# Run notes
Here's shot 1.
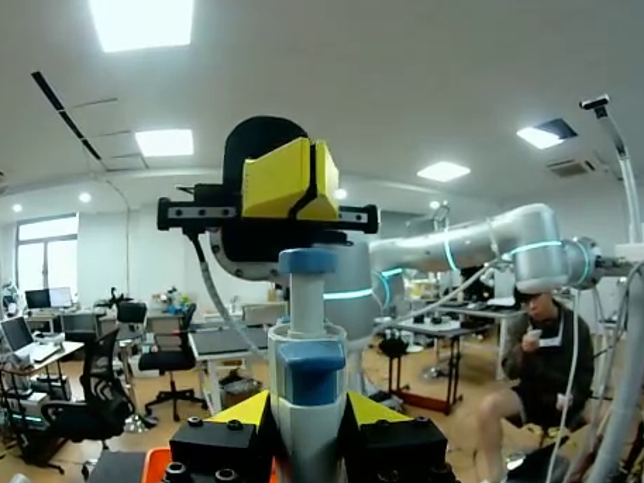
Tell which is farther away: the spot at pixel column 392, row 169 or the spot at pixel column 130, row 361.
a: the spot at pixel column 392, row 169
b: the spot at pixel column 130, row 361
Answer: a
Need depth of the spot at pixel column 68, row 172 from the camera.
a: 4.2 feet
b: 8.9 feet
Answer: b
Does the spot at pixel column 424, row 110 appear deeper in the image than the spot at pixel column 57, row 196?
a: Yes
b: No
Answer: b
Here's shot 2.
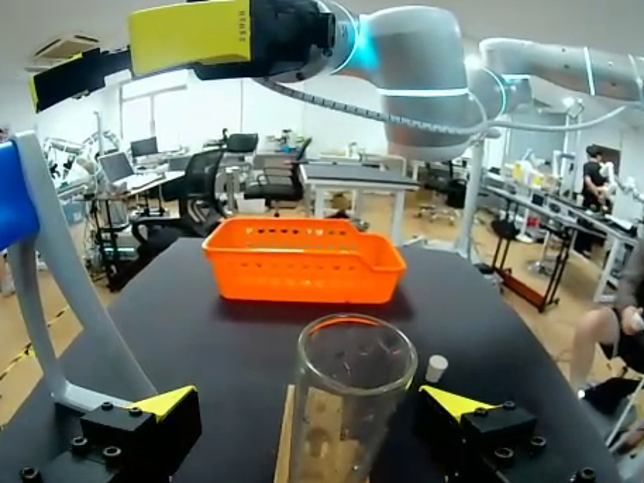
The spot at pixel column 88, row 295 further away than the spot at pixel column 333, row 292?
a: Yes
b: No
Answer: b
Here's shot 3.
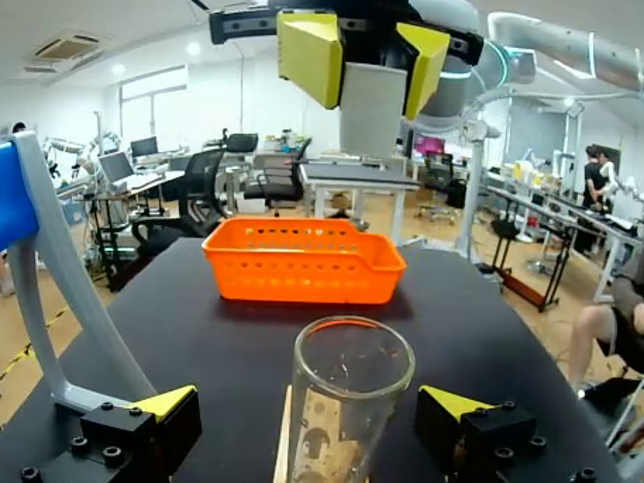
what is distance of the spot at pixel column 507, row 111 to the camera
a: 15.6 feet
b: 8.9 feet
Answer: a
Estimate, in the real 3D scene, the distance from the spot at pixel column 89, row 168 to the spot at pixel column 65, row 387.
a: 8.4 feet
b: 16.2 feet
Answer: a
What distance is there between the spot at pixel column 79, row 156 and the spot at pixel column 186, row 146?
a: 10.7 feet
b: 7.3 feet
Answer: a
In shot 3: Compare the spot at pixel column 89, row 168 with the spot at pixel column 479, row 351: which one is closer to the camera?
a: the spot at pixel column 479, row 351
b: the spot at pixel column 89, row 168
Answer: a
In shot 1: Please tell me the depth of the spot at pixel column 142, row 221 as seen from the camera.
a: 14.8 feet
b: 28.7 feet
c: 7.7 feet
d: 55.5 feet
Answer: a
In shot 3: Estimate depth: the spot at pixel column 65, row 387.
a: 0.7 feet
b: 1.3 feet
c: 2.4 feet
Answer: a
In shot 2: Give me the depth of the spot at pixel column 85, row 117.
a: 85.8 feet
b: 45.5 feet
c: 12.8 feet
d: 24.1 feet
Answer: c
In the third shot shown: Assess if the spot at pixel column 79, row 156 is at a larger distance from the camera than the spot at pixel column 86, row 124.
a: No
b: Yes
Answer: a
